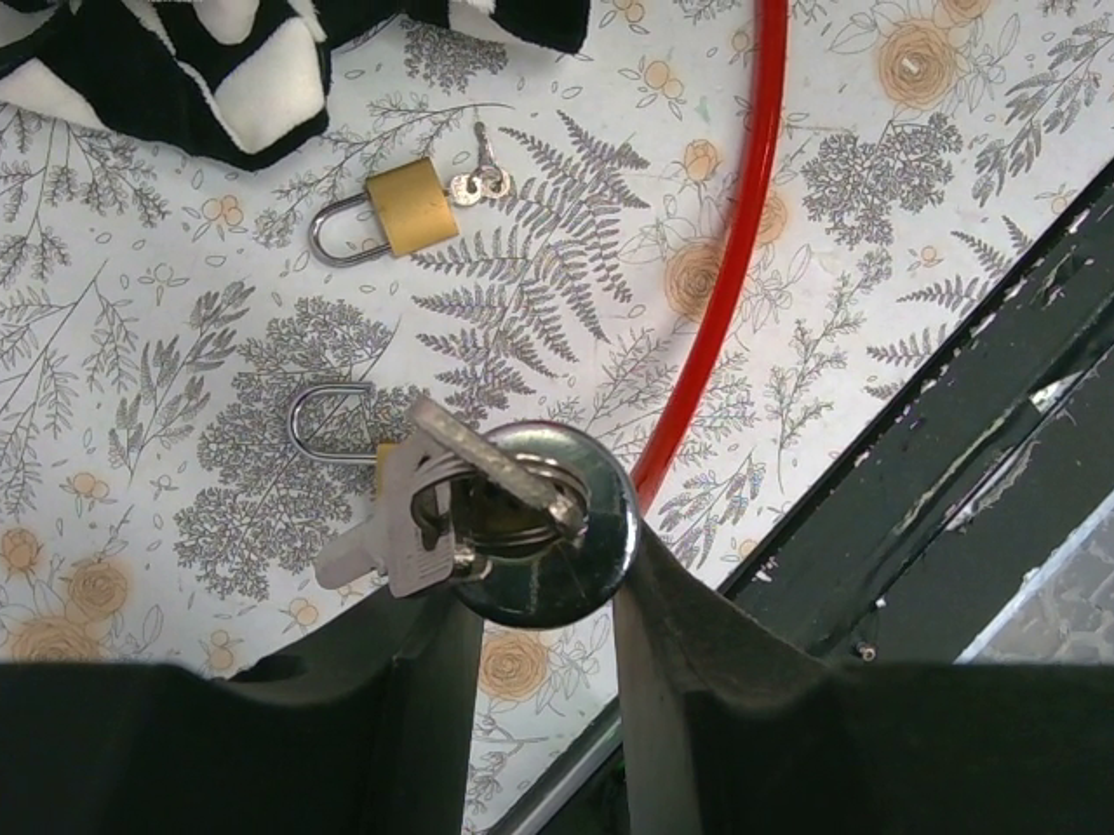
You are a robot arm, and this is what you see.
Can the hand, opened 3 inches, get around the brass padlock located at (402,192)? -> Yes.
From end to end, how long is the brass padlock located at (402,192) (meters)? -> About 0.067 meters.
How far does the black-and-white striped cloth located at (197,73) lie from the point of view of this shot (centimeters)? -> About 30.3 centimeters.
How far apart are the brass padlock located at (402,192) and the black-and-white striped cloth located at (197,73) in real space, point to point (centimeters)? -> About 9.2 centimeters.
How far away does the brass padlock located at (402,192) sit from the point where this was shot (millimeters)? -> About 333 millimeters.
